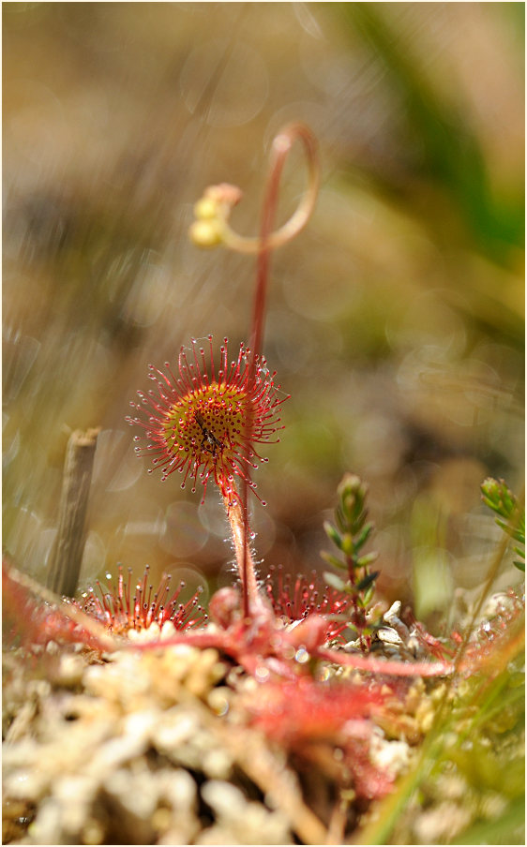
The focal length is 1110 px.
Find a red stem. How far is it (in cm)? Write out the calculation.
Position in the image: (263, 274)
Edges: (245, 615), (290, 124)
Size in pixels = sqrt((290 - 245)**2 + (615 - 124)**2) = 493 px
Physical size ~ 4.4 cm
Depth = focal length * physical size / size in pixels = 1110 * 4.4 / 493 = 9.9 cm
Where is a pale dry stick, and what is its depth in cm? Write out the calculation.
Position in the image: (73, 512)
Edges: (62, 594), (88, 429)
Size in pixels = sqrt((88 - 62)**2 + (594 - 429)**2) = 167 px
Physical size ~ 1.7 cm
Depth = focal length * physical size / size in pixels = 1110 * 1.7 / 167 = 11.3 cm
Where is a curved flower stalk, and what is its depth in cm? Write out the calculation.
Position in the image: (232, 196)
Edges: (200, 246), (316, 152)
Size in pixels = sqrt((316 - 200)**2 + (246 - 152)**2) = 149 px
Physical size ~ 1.4 cm
Depth = focal length * physical size / size in pixels = 1110 * 1.4 / 149 = 10.4 cm
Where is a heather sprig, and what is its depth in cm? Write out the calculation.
Position in the image: (352, 554)
Edges: (346, 475), (365, 651)
Size in pixels = sqrt((365 - 346)**2 + (651 - 475)**2) = 177 px
Physical size ~ 1.7 cm
Depth = focal length * physical size / size in pixels = 1110 * 1.7 / 177 = 10.7 cm
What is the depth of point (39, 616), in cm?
10.8
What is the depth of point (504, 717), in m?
0.105
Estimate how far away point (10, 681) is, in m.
0.102
